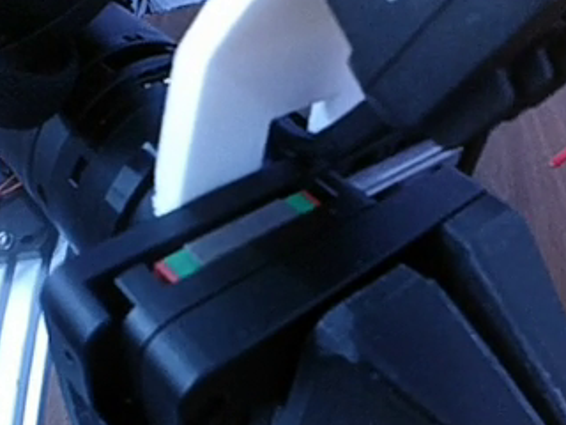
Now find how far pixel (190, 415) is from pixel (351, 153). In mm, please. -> It comes to 51 mm.
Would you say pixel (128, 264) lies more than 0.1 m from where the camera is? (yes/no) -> no
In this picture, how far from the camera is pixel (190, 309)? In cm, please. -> 7.5 cm or so.
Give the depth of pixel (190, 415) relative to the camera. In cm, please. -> That's 7.3 cm.
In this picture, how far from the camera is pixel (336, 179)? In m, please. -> 0.099 m or so.
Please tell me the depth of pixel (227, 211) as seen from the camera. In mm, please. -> 89 mm.
